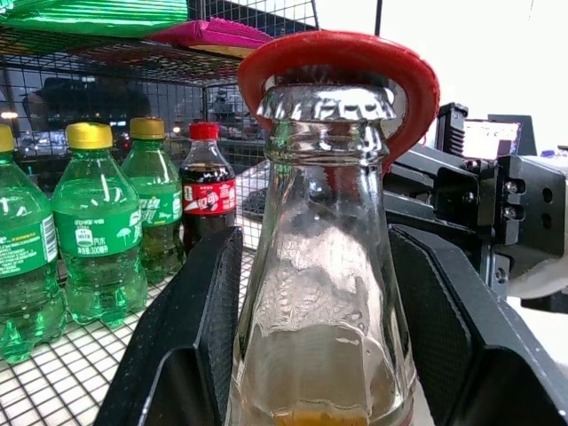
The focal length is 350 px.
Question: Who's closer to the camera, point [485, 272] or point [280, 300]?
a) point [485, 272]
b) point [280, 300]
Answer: b

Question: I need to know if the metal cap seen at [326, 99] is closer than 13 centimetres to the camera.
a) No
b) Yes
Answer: b

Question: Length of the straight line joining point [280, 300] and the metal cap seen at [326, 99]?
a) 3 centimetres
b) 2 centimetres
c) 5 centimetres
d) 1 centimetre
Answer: c

